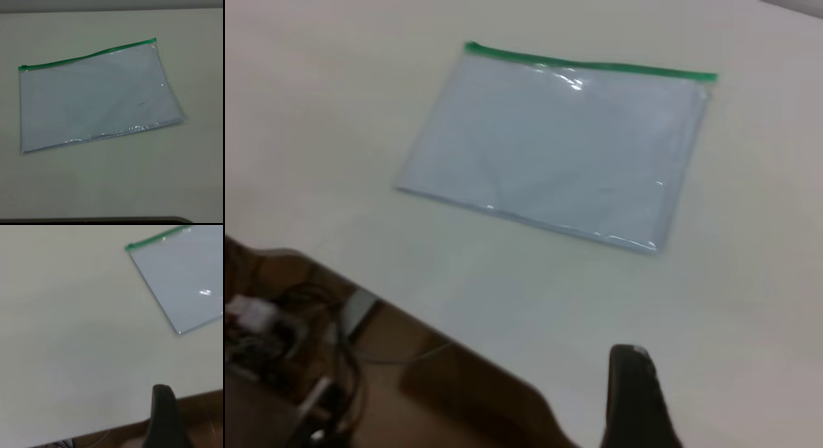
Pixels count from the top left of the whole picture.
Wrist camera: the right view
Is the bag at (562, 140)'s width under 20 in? yes
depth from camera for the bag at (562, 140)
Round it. ~0.65 m
